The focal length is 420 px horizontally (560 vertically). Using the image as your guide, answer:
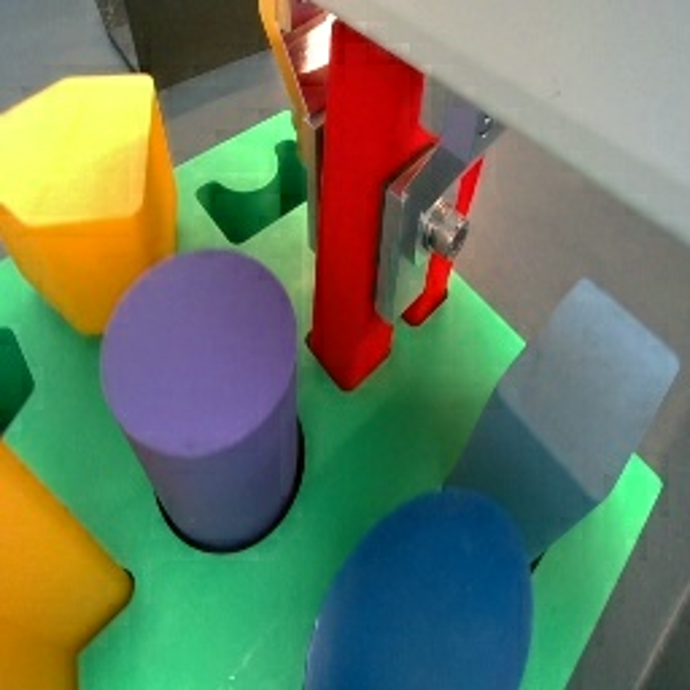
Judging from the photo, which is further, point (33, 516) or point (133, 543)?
point (133, 543)

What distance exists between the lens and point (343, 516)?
0.146 m

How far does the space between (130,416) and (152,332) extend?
0.062 feet

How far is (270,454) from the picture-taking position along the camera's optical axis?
0.379ft

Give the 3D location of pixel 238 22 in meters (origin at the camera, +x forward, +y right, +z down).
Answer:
(0.346, -0.081, -0.202)

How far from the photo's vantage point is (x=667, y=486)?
21.3 cm

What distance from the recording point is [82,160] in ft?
0.464

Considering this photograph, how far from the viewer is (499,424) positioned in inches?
4.43

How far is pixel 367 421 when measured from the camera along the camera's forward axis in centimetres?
16.4

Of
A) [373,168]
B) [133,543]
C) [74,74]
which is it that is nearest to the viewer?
[373,168]

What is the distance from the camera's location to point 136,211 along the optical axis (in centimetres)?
13.5

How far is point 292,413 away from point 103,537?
0.073 m

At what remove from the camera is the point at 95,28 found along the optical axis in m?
0.374

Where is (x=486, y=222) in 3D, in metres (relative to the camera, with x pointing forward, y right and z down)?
(0.295, 0.105, -0.066)

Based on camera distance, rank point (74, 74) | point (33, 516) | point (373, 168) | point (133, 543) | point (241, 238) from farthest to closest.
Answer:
point (74, 74) > point (241, 238) > point (133, 543) > point (373, 168) > point (33, 516)

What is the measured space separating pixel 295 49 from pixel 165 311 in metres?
0.066

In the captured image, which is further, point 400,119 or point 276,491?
point 276,491

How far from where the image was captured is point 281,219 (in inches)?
8.21

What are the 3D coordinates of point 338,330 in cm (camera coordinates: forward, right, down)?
(15.7, 0.1, -0.5)

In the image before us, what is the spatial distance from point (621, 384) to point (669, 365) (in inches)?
0.69

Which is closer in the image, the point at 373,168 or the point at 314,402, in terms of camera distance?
the point at 373,168

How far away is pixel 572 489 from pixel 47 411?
17.3 cm
